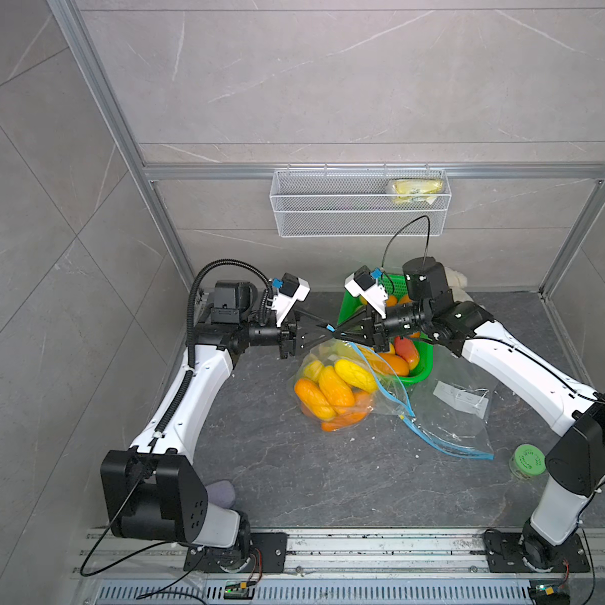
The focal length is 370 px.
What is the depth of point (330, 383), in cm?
83.7
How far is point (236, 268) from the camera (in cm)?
62.7
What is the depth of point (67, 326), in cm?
74.0
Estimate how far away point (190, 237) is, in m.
1.116
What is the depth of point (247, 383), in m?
1.009
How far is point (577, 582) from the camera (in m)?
0.721
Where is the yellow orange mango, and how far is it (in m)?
(310, 395), 0.835 m
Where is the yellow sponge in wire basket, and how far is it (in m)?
(404, 190), 0.869 m
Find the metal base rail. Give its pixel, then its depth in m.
(130, 566), 0.751 m
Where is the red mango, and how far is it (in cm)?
(405, 349), 102.2 cm
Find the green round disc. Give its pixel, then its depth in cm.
(533, 458), 83.2 cm
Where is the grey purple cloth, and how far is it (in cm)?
(223, 493), 80.4 cm
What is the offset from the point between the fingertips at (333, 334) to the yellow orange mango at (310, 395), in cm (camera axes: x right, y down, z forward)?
-5.9, 14.2, 13.8
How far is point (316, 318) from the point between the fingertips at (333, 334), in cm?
5.6
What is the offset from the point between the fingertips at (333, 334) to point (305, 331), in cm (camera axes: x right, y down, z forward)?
-4.9, -0.6, -3.4
